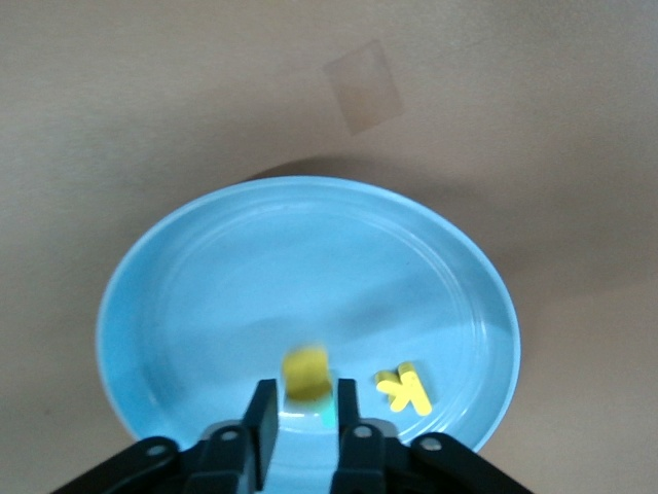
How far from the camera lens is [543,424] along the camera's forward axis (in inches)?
9.14

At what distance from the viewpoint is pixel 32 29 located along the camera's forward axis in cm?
15.2

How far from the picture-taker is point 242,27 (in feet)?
0.50

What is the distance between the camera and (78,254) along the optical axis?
191 millimetres

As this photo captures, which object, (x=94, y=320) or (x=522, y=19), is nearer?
(x=522, y=19)

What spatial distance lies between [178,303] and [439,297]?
0.409ft

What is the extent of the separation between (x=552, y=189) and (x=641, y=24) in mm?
67

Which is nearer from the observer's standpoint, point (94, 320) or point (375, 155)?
point (375, 155)

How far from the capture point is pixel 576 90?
0.523 feet

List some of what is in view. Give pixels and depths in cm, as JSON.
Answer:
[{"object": "blue plate", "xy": [257, 267], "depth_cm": 18.6}, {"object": "blurred yellow letter", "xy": [306, 373], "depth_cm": 14.2}]

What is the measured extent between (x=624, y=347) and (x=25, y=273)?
310mm

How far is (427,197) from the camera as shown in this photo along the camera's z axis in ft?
0.58

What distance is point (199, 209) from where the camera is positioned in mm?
157

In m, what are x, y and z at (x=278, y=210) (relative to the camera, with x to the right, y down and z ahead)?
(-0.023, -0.018, 0.171)

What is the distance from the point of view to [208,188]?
177 mm

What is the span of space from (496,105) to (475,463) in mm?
133

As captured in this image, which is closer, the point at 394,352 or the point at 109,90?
the point at 109,90

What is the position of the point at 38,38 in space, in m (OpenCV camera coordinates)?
(-0.114, -0.082, 0.154)
